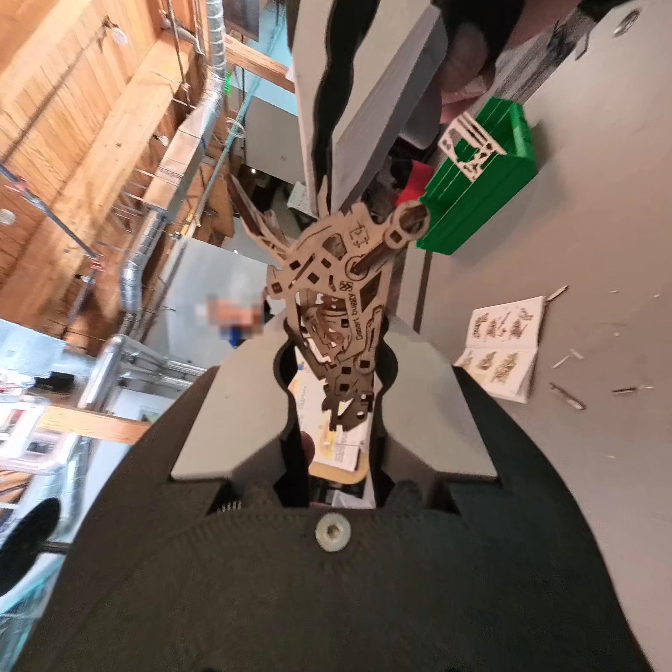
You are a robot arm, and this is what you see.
Camera distance of the spot at pixel 487,449? No need to be exact.
=> About 3 inches.
Who's farther from the camera here, the spot at pixel 450,29 or the spot at pixel 546,515?
=> The spot at pixel 450,29.
Figure out the depth difference between the spot at pixel 355,492 and the closer spot at pixel 489,432
No need to be exact.
=> About 77 inches.
checking depth order, the spot at pixel 397,104 or the spot at pixel 53,652 nearer the camera?
=> The spot at pixel 53,652.
Tell me how far it is between the spot at pixel 53,652 and the spot at pixel 355,492. No need to be exact.
=> About 89 inches.
